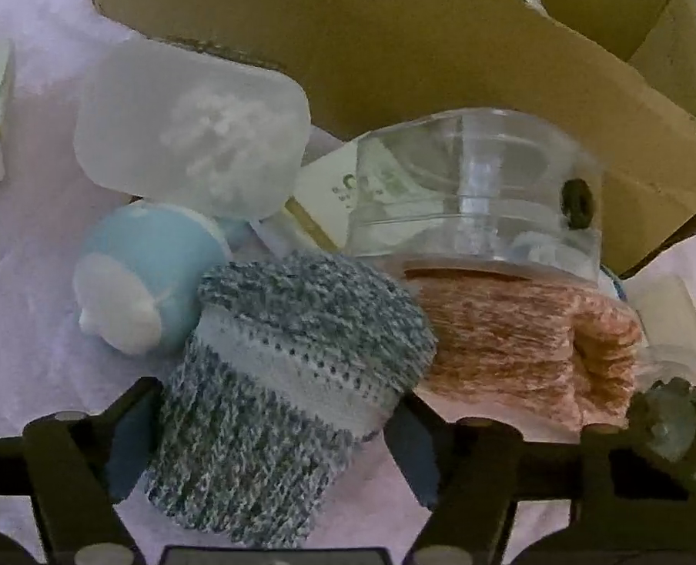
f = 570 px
Question: The grey knit cup sleeve @ [288, 395]: less than 8 cm from camera? (Y/N)
Answer: N

Question: What's the straight distance from the grey knit cup sleeve @ [288, 395] over to point [147, 222] (cm)?
Answer: 6.4

Question: Find the real distance, not the image one, between point [256, 11] and point [60, 295]. [cm]
Answer: 13.4

Question: Can you tell how far point [147, 222] is from the camera (cm)?
Answer: 14.7

